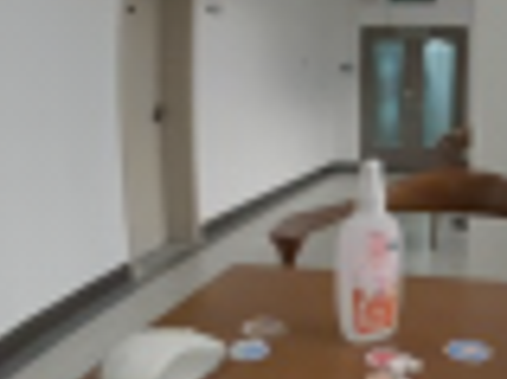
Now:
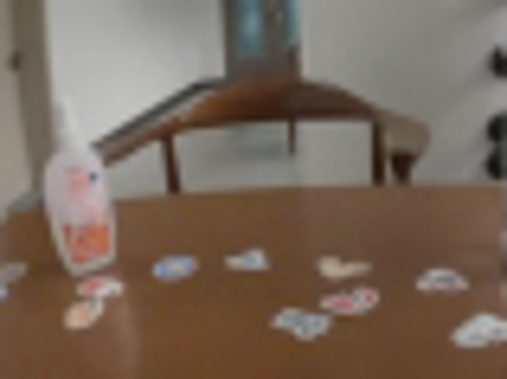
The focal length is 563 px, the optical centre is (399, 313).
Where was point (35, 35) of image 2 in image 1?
[182, 91]
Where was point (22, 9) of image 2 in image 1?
[169, 63]
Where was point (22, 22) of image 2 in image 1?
[169, 76]
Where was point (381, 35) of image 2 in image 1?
out of view
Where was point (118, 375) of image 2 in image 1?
out of view
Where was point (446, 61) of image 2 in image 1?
out of view
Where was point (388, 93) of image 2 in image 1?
out of view
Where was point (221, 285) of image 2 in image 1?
out of view
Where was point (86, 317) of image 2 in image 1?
out of view
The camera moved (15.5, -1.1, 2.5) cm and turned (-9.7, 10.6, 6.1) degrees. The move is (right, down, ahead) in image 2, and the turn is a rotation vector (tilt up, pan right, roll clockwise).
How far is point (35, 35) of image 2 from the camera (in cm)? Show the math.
Same point in image 1: (182, 91)
Lens distortion: too large to triangulate
Depth: about 267.4 cm
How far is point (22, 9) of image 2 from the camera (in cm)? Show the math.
Same point in image 1: (169, 63)
Lens distortion: too large to triangulate
Depth: about 255.4 cm
